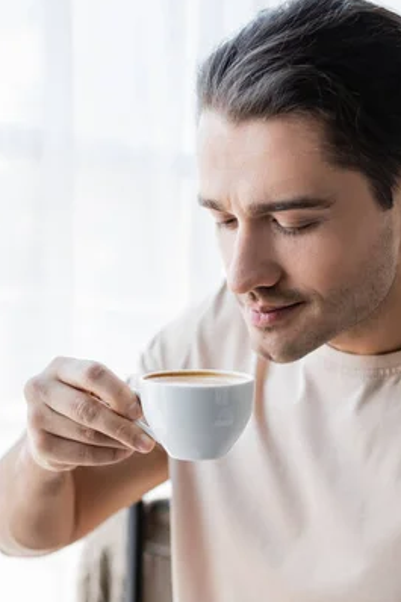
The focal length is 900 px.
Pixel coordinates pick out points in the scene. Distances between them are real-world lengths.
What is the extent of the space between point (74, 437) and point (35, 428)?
5cm

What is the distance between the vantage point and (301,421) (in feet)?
3.72

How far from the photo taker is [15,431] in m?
1.43

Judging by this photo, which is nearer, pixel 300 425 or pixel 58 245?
pixel 300 425

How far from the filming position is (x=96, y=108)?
153 cm

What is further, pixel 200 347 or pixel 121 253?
pixel 121 253

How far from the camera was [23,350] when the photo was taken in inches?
56.0

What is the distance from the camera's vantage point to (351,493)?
1.07 metres

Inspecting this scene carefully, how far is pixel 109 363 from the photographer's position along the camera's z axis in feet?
5.28

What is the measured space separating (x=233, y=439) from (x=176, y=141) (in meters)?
0.92

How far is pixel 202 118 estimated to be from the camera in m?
1.06

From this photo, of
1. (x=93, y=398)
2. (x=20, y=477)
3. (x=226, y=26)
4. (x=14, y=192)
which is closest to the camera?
(x=93, y=398)

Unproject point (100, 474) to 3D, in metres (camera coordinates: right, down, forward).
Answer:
(-0.13, 0.23, 1.20)

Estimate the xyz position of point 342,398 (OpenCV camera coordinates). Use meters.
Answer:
(0.18, 0.12, 1.12)

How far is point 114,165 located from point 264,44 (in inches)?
22.5

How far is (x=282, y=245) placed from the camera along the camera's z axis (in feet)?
3.22

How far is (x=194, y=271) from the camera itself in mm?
1775

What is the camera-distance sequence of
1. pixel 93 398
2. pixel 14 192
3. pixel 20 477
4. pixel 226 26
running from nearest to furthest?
pixel 93 398, pixel 20 477, pixel 14 192, pixel 226 26

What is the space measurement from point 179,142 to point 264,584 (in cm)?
88

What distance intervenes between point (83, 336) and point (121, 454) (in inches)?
23.9

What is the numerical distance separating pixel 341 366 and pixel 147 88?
71 centimetres

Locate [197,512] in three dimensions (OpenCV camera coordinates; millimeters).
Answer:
(-4, 283, 1193)

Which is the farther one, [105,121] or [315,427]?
[105,121]
